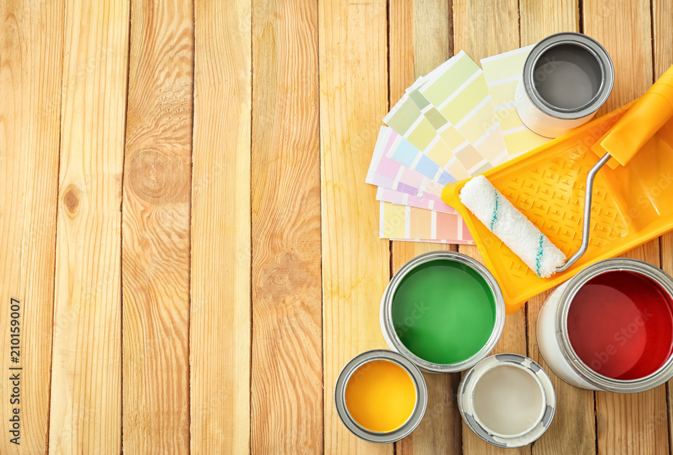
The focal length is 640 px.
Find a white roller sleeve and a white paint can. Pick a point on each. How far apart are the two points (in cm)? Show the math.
White roller sleeve: at (511, 227), depth ≈ 56.0 cm
White paint can: at (562, 83), depth ≈ 59.6 cm
Offset across the image ≈ 14.4 cm
Depth offset = 59.6 − 56.0 = 3.6 cm
Total distance = √(offset across the image² + depth offset²) = √(14.4² + 3.6²) = 14.8 cm
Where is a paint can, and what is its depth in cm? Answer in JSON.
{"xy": [442, 311], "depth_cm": 56.4}
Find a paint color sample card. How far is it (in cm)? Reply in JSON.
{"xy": [466, 104], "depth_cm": 61.8}
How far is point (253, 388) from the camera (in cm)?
61.0
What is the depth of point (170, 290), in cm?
62.5
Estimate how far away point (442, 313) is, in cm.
56.4
